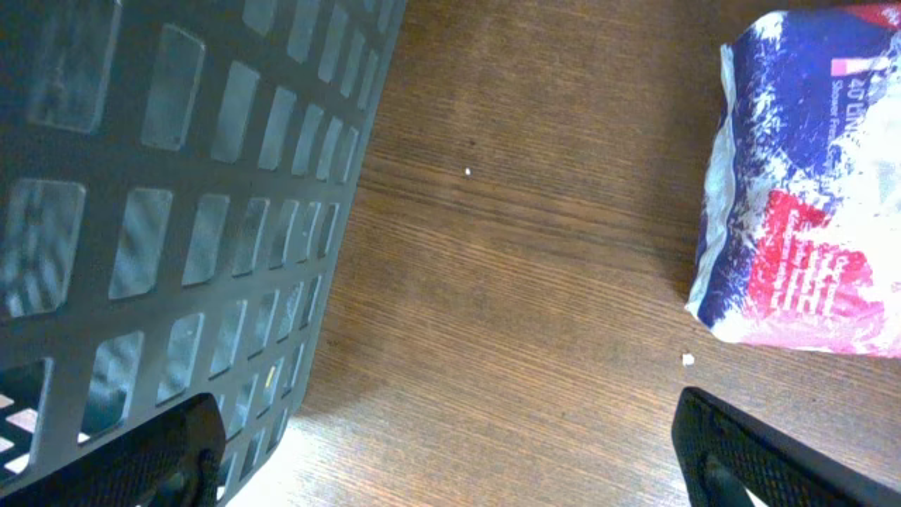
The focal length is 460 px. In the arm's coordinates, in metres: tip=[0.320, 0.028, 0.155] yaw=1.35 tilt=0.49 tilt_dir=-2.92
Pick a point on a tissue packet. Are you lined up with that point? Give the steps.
Tissue packet: at (796, 289)
Spot straight below the gripper: (517, 310)
Error right in the image: about 0.111 m
Error up in the image: about 0.020 m
Image right, in the arm's axes = (cos(yaw), sin(yaw)) = (cos(1.35), sin(1.35)) = (0.219, 0.976)
Image up, in the arm's axes = (-sin(yaw), cos(yaw)) = (-0.976, 0.219)
Move = error right * image right + error up * image up = 0.111 * (0.219, 0.976) + 0.020 * (-0.976, 0.219) = (0.005, 0.113) m
New position = tip + move = (0.320, 0.028) + (0.005, 0.113) = (0.325, 0.141) m
Length of the move = sqrt(0.005^2 + 0.113^2) = 0.113 m
Lined up (within 0.02 m)? 0.113 >= 0.02, so no
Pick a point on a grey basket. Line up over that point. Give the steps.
Grey basket: at (189, 107)
Spot straight below the gripper: (517, 310)
Error right in the image: about -0.067 m
Error up in the image: about 0.069 m
Image right, in the arm's axes = (cos(yaw), sin(yaw)) = (cos(1.35), sin(1.35)) = (0.219, 0.976)
Image up, in the arm's axes = (-sin(yaw), cos(yaw)) = (-0.976, 0.219)
Move = error right * image right + error up * image up = -0.067 * (0.219, 0.976) + 0.069 * (-0.976, 0.219) = (-0.082, -0.050) m
New position = tip + move = (0.320, 0.028) + (-0.082, -0.050) = (0.238, -0.022) m
Length of the move = sqrt((-0.082)^2 + (-0.050)^2) = 0.096 m
Already lined up (within 0.02 m)? 0.096 >= 0.02, so no
